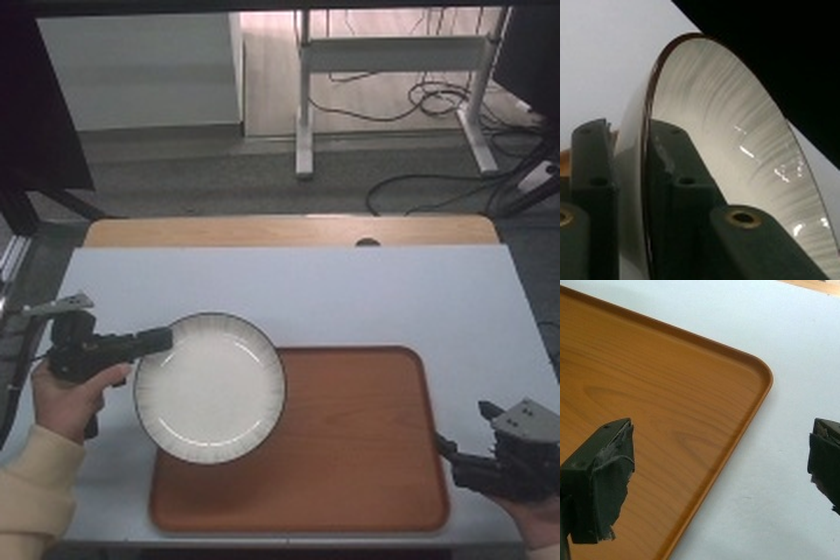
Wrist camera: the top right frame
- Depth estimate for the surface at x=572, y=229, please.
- 7.0 centimetres.
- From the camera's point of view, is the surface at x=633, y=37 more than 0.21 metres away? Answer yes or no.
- Yes.
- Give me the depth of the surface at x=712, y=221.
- 7.8 centimetres.
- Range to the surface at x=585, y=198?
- 8.0 centimetres.
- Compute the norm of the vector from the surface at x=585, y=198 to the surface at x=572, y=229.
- 1.1 centimetres.
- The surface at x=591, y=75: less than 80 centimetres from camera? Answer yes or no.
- Yes.
